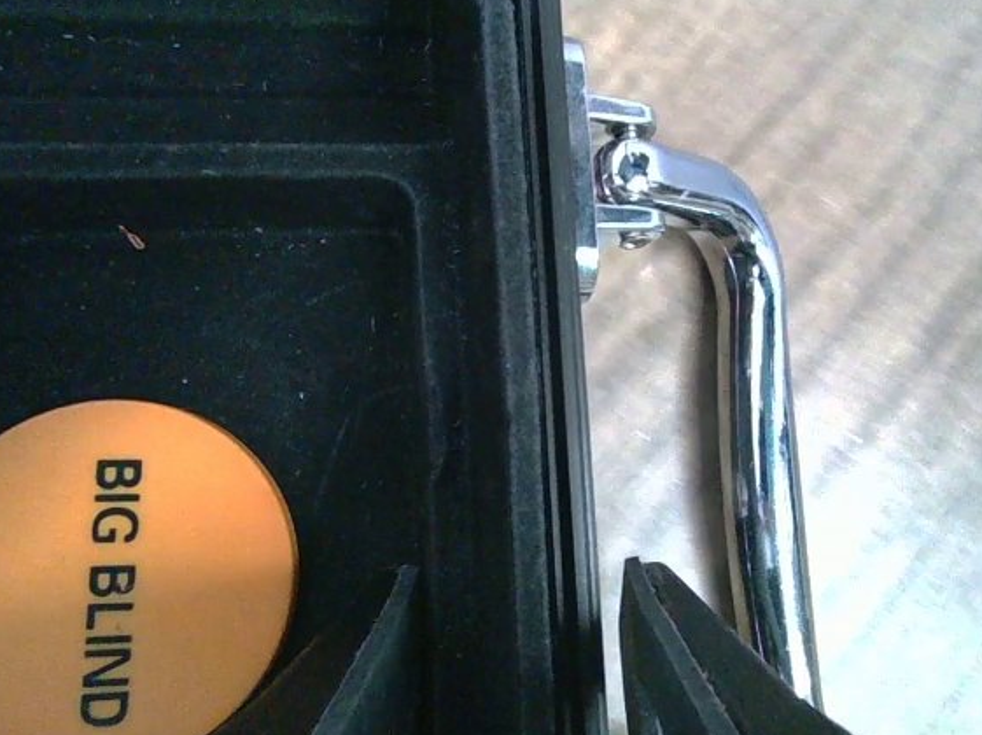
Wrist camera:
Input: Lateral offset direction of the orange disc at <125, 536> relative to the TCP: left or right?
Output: From what I can see, left.
